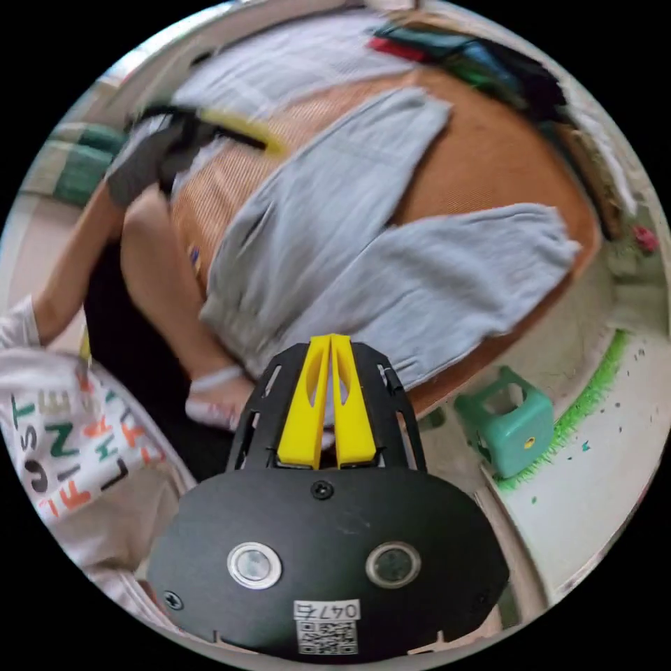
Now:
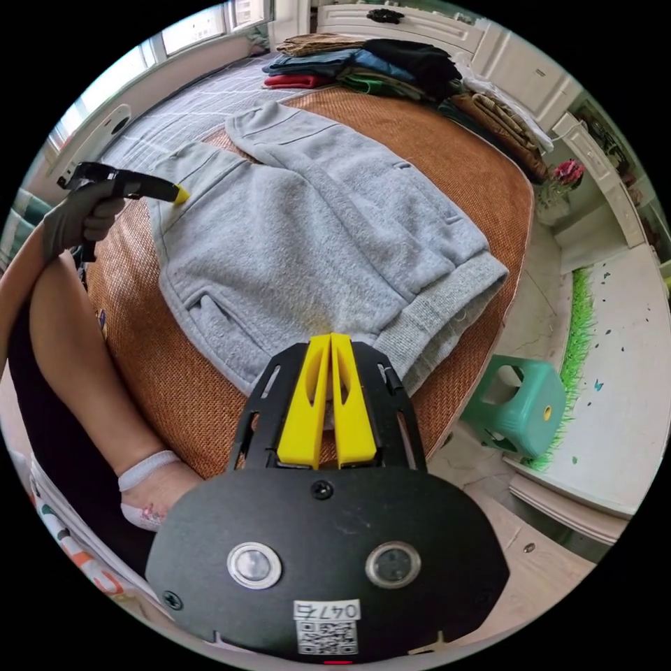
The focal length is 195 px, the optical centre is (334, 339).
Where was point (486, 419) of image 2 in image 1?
[479, 421]
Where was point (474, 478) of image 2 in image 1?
[450, 470]
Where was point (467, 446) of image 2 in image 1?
[455, 438]
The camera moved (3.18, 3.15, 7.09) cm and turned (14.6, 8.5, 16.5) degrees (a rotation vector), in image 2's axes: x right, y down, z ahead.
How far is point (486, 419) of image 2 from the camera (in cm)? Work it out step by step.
In image 1: (479, 421)
Lens distortion: too large to triangulate
Depth: about 52.1 cm
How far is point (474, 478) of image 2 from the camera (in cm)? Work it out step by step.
In image 1: (450, 470)
Lens distortion: too large to triangulate
Depth: about 69.5 cm
